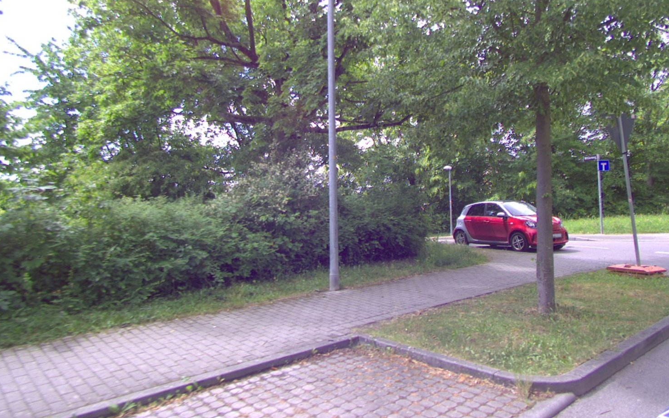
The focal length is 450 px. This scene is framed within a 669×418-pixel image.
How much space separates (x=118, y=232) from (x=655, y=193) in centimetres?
3045

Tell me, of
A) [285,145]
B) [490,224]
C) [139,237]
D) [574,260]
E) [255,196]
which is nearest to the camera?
[139,237]

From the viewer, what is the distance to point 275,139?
12794 mm

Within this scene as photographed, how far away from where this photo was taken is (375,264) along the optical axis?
8.85 m

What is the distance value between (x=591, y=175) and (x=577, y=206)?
2431 millimetres

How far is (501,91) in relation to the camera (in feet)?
19.6

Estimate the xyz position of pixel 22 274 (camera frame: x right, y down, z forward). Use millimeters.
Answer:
(-3582, 729, 5024)

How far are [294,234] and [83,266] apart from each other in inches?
135

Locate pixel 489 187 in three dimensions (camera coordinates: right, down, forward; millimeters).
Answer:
(9726, -1292, 28993)

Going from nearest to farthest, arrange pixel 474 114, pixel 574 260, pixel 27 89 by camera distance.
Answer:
pixel 474 114 → pixel 574 260 → pixel 27 89

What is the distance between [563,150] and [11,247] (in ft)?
91.8

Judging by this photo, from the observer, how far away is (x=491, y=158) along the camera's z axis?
29.6 metres

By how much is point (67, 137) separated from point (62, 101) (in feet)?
6.92

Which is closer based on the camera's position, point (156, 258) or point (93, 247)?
point (93, 247)

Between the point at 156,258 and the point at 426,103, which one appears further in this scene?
the point at 426,103

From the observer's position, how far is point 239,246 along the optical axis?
7.13 meters

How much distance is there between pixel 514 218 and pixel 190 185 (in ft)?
36.8

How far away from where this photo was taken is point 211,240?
673 centimetres

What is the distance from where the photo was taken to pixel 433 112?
7.07 meters

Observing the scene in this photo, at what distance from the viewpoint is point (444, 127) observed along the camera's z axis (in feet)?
21.6

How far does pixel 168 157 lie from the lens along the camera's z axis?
51.2ft

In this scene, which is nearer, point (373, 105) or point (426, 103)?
point (426, 103)

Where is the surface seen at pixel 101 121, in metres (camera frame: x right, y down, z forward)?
(-7.49, -2.69, 14.03)
